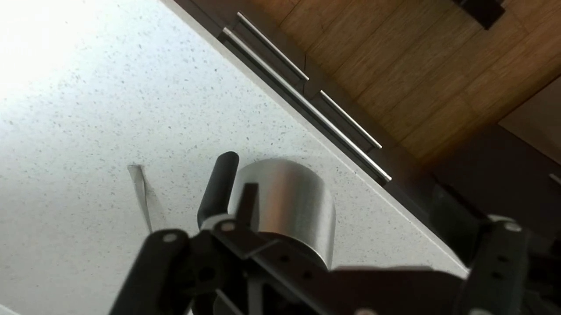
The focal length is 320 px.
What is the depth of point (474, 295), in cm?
7.4
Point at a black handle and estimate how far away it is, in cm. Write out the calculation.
Pixel: (219, 188)
Opposite edges: (206, 186), (230, 195)
Size in pixels = √((230 - 206)² + (195 - 186)²) = 26 px
Real size ≈ 2.5 cm
Depth = focal length × real size / size in pixels = 320 × 2.5 / 26 = 30.8 cm
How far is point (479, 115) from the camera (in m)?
1.231
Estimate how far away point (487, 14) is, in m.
1.008
